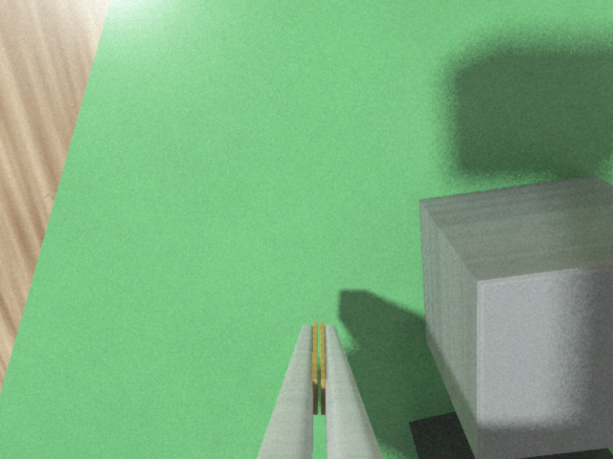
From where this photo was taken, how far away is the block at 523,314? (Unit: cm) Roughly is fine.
That's 9 centimetres.
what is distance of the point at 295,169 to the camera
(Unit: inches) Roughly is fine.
About 5 inches from the camera.
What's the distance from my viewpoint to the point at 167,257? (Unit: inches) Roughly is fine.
Close to 5 inches.
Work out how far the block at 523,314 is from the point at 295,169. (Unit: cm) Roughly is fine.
Around 6 centimetres.
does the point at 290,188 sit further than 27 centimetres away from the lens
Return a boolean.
false
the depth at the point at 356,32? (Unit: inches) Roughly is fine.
4 inches from the camera.
